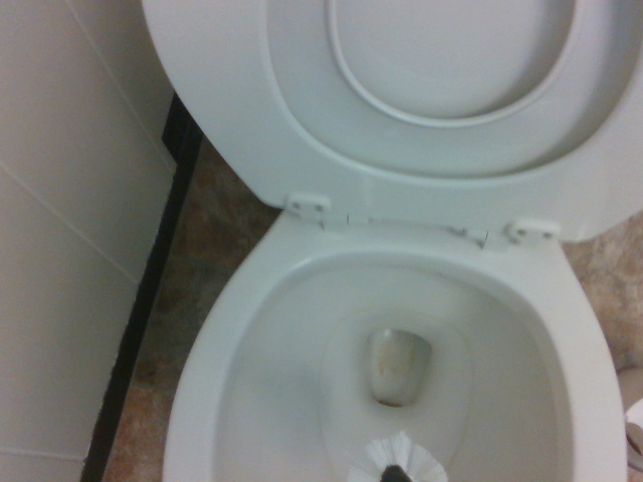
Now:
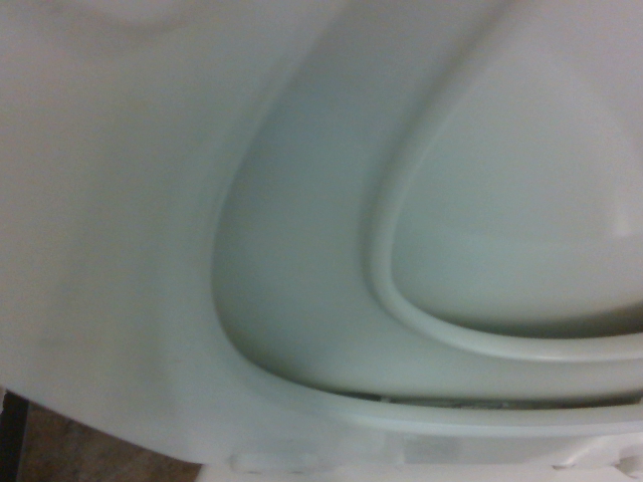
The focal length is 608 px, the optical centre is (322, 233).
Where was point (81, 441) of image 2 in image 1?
[194, 285]
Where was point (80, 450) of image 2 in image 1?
[192, 291]
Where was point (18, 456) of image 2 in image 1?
[152, 282]
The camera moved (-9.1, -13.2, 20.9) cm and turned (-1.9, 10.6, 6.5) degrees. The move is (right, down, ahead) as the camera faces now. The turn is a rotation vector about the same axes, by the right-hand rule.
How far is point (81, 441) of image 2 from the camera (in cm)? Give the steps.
Match in image 1: (194, 285)
Lens distortion: small
Corrected for the turn = (194, 285) rotated by (1.9, -10.6, -6.5) degrees = (77, 289)
Shift in y = 289 - 441 = -152 px
Pixels from centre = 289 - 233 = 56 px
Depth = (focal length × move down - pixels from centre × move ahead) / shift = (608 × (-13.2) - 56 × 20.9) / (-152) = (-8025.6 - 1170.4) / (-152) = -9196 / (-152) = 60.5 cm
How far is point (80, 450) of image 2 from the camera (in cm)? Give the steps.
Match in image 1: (192, 291)
Lens distortion: small
Corrected for the turn = (192, 291) rotated by (1.9, -10.6, -6.5) degrees = (76, 295)
Shift in y = 295 - 450 = -155 px
Pixels from centre = 295 - 233 = 62 px
Depth = (focal length × move down - pixels from centre × move ahead) / shift = (608 × (-13.2) - 62 × 20.9) / (-155) = (-8025.6 - 1295.8) / (-155) = -9321.4 / (-155) = 60.1 cm
